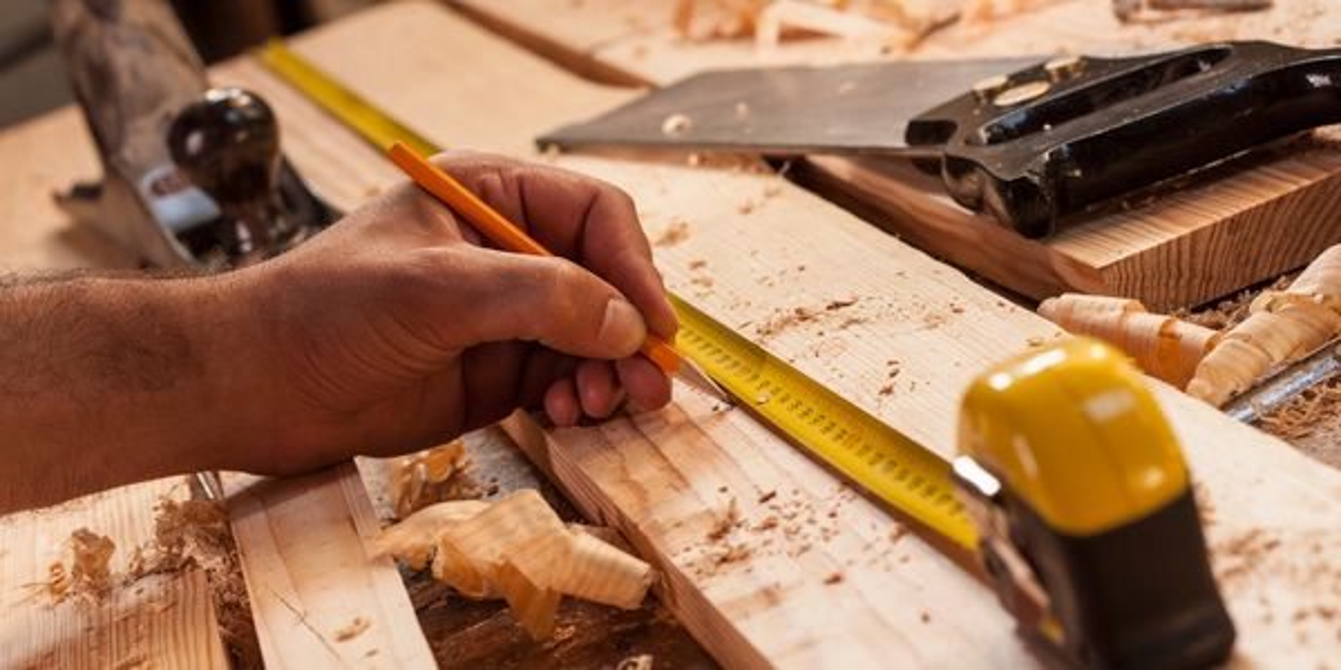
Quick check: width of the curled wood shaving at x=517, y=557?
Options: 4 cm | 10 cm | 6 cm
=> 4 cm
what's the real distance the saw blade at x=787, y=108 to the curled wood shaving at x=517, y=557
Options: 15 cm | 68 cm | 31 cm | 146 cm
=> 31 cm
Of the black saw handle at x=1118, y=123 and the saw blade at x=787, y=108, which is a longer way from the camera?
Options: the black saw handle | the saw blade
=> the saw blade
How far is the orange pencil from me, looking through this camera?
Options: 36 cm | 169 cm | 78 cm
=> 78 cm
